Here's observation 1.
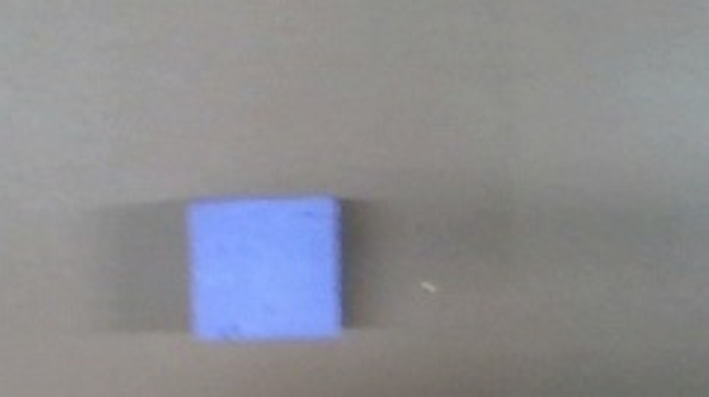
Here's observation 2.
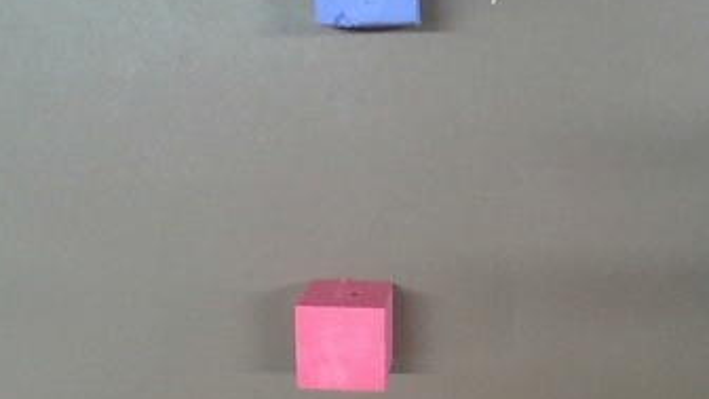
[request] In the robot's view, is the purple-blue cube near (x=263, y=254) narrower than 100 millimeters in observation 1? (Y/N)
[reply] Y
